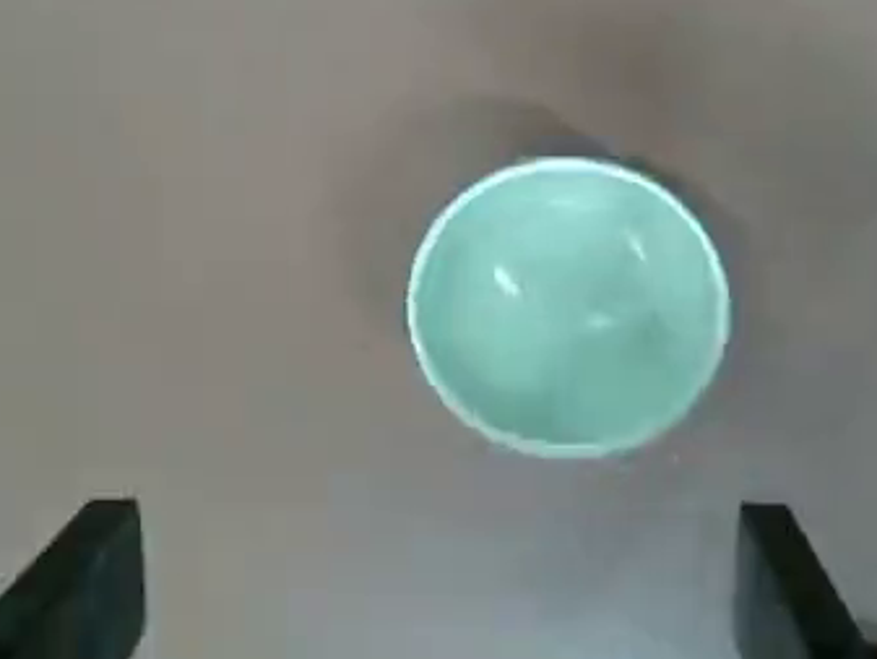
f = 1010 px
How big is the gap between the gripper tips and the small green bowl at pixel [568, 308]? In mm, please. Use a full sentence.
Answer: From the end effector fingertips to the small green bowl at pixel [568, 308] it is 267 millimeters.
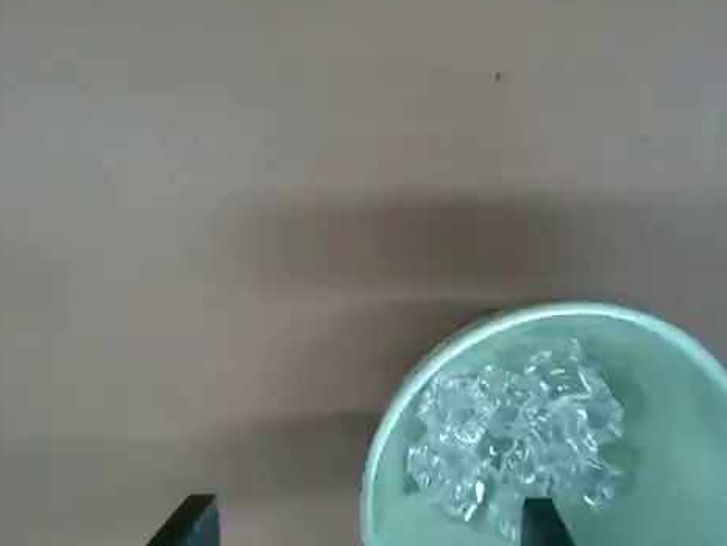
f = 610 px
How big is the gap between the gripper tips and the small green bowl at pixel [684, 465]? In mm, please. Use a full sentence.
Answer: From the end effector fingertips to the small green bowl at pixel [684, 465] it is 113 millimeters.
